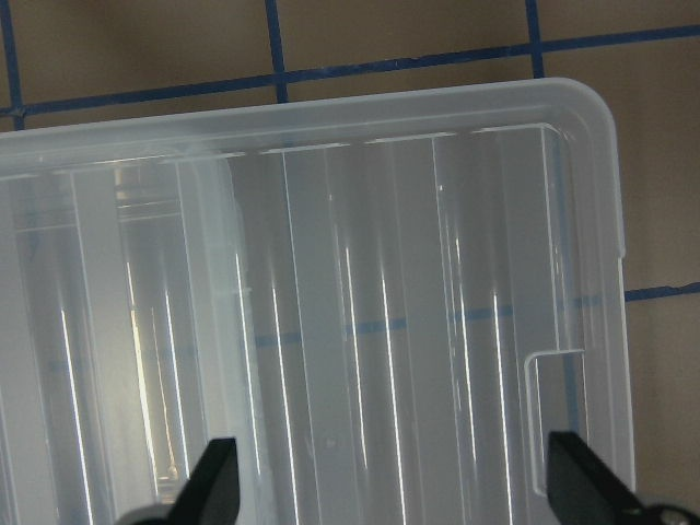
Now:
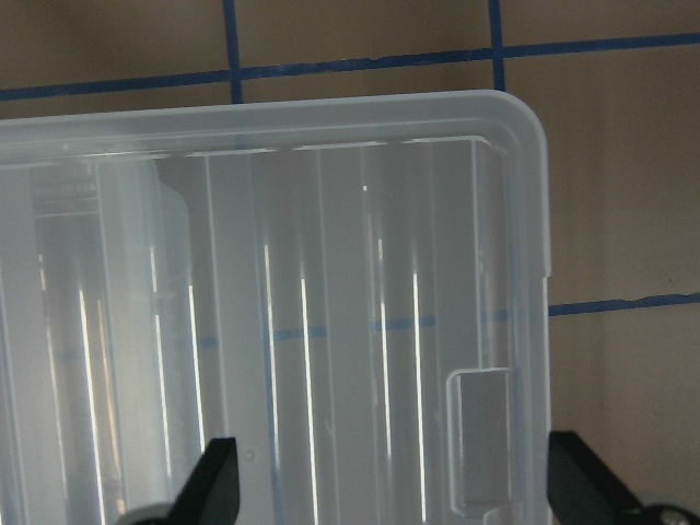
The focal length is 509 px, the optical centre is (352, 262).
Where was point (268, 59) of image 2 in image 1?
[312, 62]
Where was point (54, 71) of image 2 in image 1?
[104, 82]
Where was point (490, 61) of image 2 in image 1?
[529, 56]
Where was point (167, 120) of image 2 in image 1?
[245, 119]
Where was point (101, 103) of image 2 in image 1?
[151, 112]
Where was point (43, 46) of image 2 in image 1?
[93, 58]
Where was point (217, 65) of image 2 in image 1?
[261, 70]
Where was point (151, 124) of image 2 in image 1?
[229, 123]
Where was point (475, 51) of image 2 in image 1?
[514, 47]
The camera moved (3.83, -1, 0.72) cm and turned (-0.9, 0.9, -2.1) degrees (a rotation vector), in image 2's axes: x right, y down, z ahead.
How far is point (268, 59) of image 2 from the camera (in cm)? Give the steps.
Match in image 1: (312, 62)
Lens distortion: small
Corrected for the turn = (312, 62) rotated by (0.9, -0.9, 2.1) degrees = (311, 51)
Disparity in x = 311 - 268 = 43 px
Pixels from centre = 311 - 352 = -41 px
Depth = (focal length * move right - pixels from centre * move ahead) / disparity = (509 * 3.83 - (-41) * 0.72) / 43 = (1949.47 - (-29.52)) / 43 = 1978.99 / 43 = 46.0 cm
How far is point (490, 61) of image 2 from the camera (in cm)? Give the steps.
Match in image 1: (529, 56)
Lens distortion: small
Corrected for the turn = (529, 56) rotated by (0.9, -0.9, 2.1) degrees = (529, 54)
Disparity in x = 529 - 490 = 39 px
Pixels from centre = 529 - 352 = 177 px
Depth = (focal length * move right - pixels from centre * move ahead) / disparity = (509 * 3.83 - 177 * 0.72) / 39 = (1949.47 - 127.44) / 39 = 1822.03 / 39 = 46.7 cm
